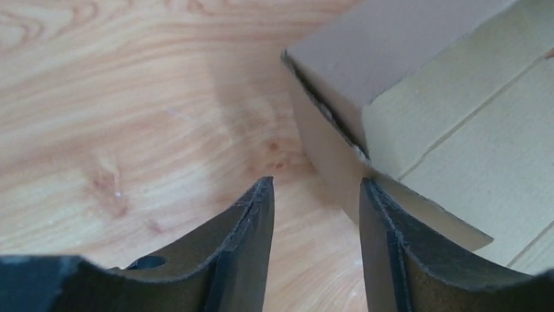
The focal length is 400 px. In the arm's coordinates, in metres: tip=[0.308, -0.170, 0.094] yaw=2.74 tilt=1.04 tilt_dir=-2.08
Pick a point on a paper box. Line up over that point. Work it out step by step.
Paper box: at (489, 129)
Where the gripper would land: (289, 189)
Offset right in the picture ≈ 0.131 m
Offset up in the picture ≈ 0.042 m
Picture right, in the arm's axes = (cos(yaw), sin(yaw)) = (cos(2.74), sin(2.74)) = (-0.920, 0.391)
Picture up, in the arm's axes = (-sin(yaw), cos(yaw)) = (-0.391, -0.920)
Move = offset right · picture right + offset up · picture up = 0.131 · (-0.920, 0.391) + 0.042 · (-0.391, -0.920) = (-0.137, 0.013) m
Target = tip + move = (0.308, -0.170) + (-0.137, 0.013) = (0.171, -0.157) m
Distance to move = √((-0.137)² + 0.013²) = 0.138 m
Lined up before the move (within 0.02 m)? 0.138 ≥ 0.02, so no
